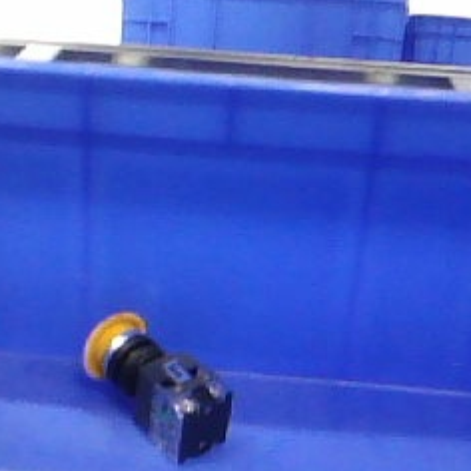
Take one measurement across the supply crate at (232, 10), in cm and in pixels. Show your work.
Physical size ≈ 41.9 cm
Opposite edges: (124, 2), (405, 21)
Size in pixels = sqrt((405 - 124)^2 + (21 - 2)^2) = 282 px
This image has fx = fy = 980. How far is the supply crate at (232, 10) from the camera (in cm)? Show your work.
Distance = focal length * physical size / size in pixels = 980 * 41.9 / 282 = 145.6 cm
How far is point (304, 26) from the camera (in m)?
1.469
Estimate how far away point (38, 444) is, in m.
0.469
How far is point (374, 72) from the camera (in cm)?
114.1
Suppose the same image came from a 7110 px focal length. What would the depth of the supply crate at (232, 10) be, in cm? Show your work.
Distance = focal length * physical size / size in pixels = 7110 * 41.9 / 282 = 1056.4 cm
